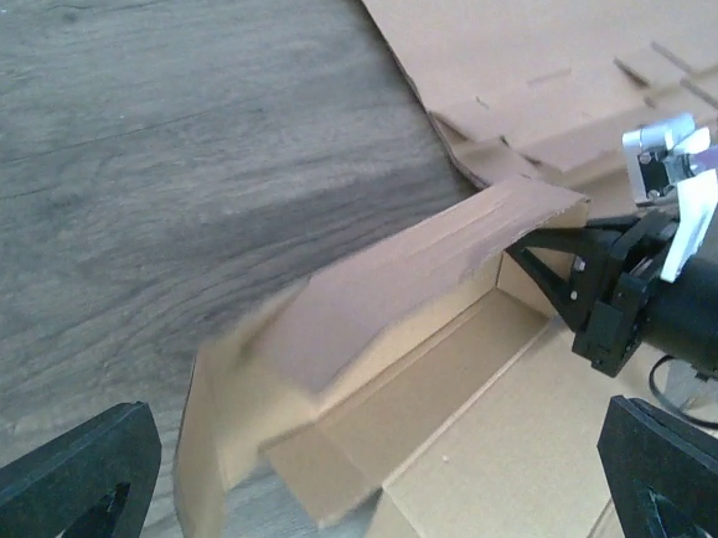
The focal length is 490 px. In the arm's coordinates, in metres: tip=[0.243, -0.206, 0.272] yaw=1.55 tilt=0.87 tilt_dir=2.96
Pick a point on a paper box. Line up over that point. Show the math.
Paper box: pixel (414, 372)
Where the gripper would land: (320, 454)
Gap right in the picture ~ 0.056 m
Gap up in the picture ~ 0.046 m
Picture right, in the arm's axes = (cos(yaw), sin(yaw)) = (cos(1.55), sin(1.55)) = (0.021, 1.000)
Picture up, in the arm's axes = (-sin(yaw), cos(yaw)) = (-1.000, 0.021)
Move = gap right * picture right + gap up * picture up = 0.056 * (0.021, 1.000) + 0.046 * (-1.000, 0.021) = (-0.045, 0.057) m
Goal = tip + move = (0.243, -0.206) + (-0.045, 0.057) = (0.198, -0.149) m
Length of the move = sqrt((-0.045)**2 + 0.057**2) = 0.073 m
Lined up before moving (within 0.02 m)? 0.073 >= 0.02, so no
